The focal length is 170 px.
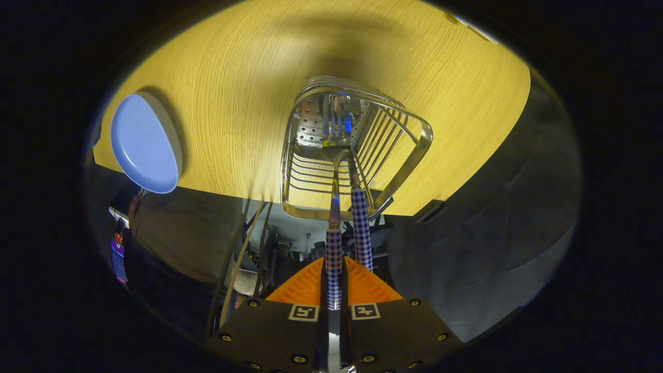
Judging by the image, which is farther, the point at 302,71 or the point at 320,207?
the point at 320,207

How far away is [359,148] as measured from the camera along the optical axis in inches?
8.35

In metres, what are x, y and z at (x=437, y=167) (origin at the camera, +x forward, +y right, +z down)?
(0.254, 0.176, -0.051)

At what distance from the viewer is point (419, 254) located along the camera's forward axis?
0.714 metres

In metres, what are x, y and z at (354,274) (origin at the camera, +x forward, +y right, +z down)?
(0.103, 0.012, 0.063)

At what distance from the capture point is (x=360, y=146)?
20.8 cm

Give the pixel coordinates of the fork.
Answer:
(335, 155)

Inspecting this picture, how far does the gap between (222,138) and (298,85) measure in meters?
0.122

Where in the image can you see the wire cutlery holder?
(414, 155)

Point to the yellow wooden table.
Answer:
[233, 77]

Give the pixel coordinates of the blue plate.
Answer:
(142, 142)

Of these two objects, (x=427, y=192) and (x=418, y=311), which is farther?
(x=427, y=192)

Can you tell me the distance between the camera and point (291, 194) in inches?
11.51

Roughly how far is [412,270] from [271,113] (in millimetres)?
924

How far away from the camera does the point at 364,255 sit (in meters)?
0.120

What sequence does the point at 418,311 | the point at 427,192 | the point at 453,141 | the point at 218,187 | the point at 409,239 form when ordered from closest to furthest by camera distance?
the point at 418,311 → the point at 453,141 → the point at 218,187 → the point at 427,192 → the point at 409,239

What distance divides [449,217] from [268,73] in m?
0.750

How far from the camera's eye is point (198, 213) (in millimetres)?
325

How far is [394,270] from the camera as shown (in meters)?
0.858

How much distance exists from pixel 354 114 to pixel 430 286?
0.835m

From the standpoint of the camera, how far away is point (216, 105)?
130 mm
